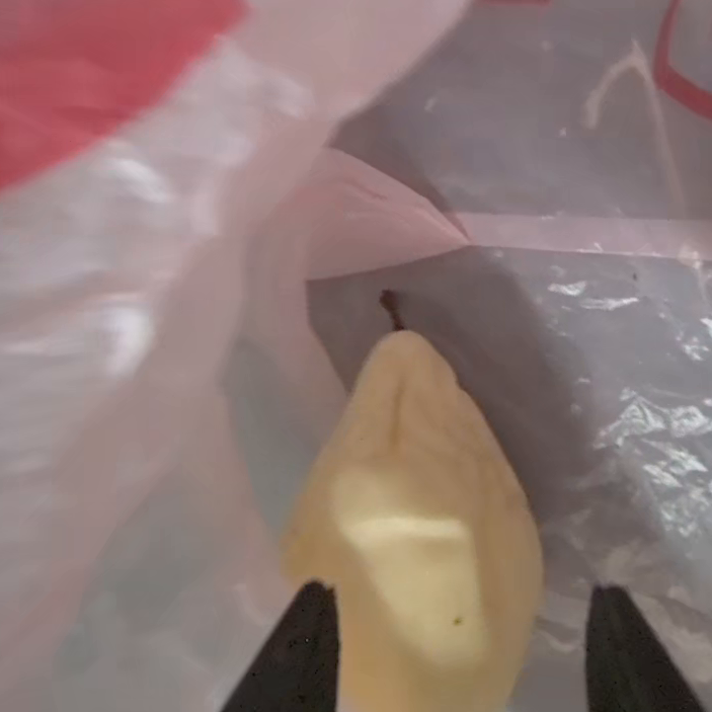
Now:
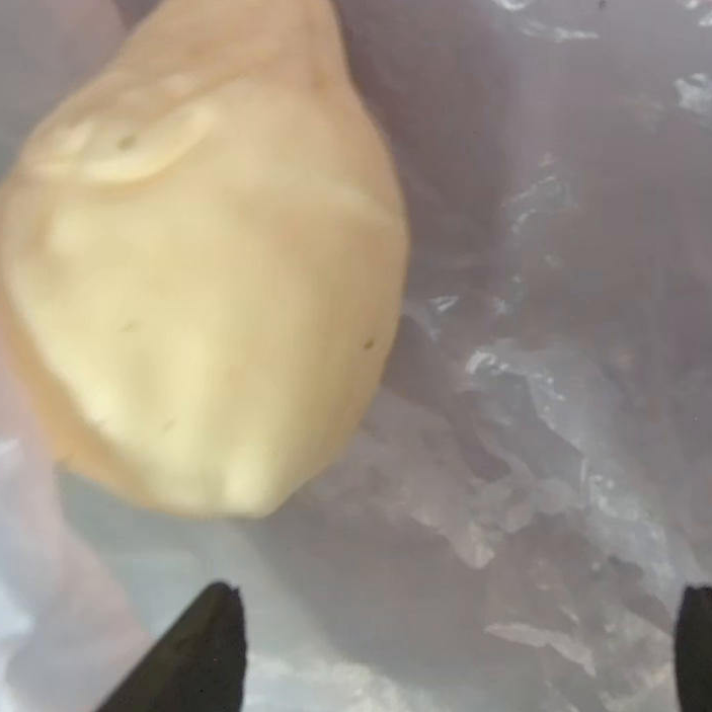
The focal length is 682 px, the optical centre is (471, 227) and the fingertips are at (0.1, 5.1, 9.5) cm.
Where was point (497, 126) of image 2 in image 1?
[586, 376]
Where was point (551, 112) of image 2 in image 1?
[621, 359]
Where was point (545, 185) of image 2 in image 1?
[630, 413]
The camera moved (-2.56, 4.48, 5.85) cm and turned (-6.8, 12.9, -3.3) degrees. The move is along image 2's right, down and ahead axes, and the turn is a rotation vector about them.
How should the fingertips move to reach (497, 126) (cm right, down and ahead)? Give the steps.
Match in image 1: (586, 376)
Lens distortion: small, but non-square pixels can throw off triangulation
Depth ~ 13.6 cm
Right of the camera = (x - centre x) * depth / focal length = (497 - 471) * 13.6 / 682 = 0.5 cm
Down from the camera = (y - centre y) * depth / focal length = (126 - 227) * 13.6 / 682 = -2.0 cm
From the fingertips = (right, down, depth) - fingertips = (0.5, -2.0, 13.6) - (0.1, 5.1, 9.5) = (0.4, -7.1, 4.1) cm
Between the fingers? no
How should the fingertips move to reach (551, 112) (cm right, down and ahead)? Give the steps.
Match in image 1: (621, 359)
Lens distortion: small, but non-square pixels can throw off triangulation
Depth ~ 13.4 cm
Right of the camera ~ 1.6 cm
Down from the camera ~ -2.1 cm
From the fingertips = (right, down, depth) - fingertips = (1.6, -2.1, 13.4) - (0.1, 5.1, 9.5) = (1.5, -7.2, 3.9) cm
Between the fingers? no
